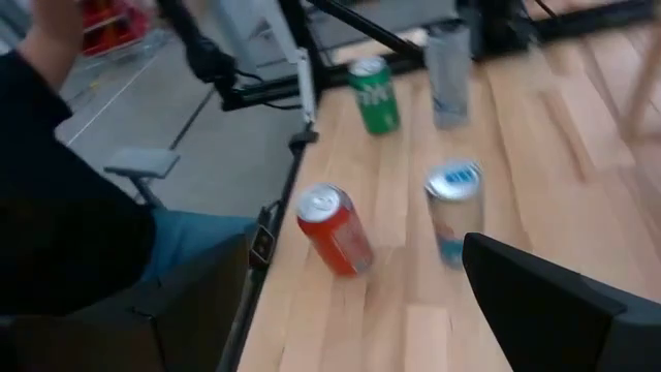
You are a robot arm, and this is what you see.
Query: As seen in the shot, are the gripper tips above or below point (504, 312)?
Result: Above.
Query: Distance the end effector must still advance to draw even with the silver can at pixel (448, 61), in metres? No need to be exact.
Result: About 0.40 metres.
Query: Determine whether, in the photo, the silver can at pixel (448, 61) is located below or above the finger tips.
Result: Above.
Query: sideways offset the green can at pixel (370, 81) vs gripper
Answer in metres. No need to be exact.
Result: Right 0.05 metres.
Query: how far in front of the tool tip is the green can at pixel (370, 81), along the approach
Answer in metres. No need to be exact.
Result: About 0.44 metres.
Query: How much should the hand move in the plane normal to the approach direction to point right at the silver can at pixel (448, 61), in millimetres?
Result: Right 155 millimetres and up 56 millimetres.
